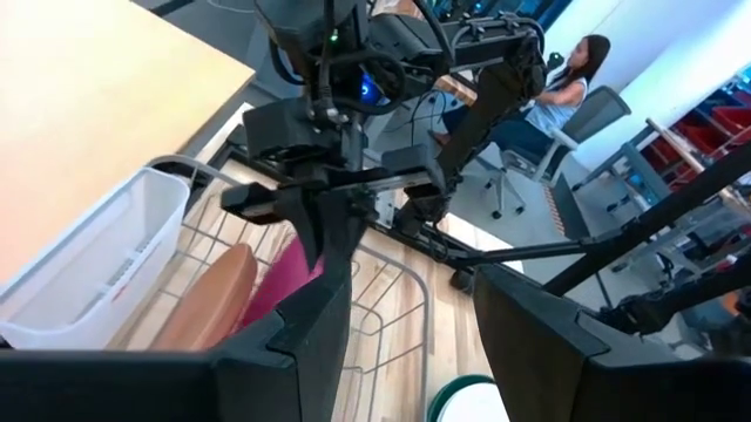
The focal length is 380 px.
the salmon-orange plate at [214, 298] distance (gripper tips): 11 in
